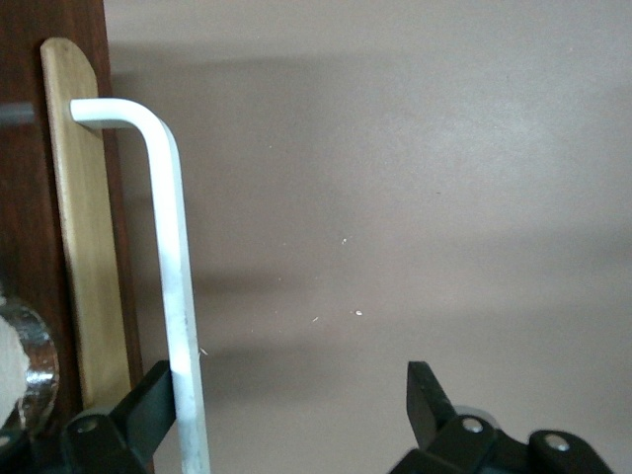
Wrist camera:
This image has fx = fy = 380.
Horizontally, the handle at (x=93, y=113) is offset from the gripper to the left.
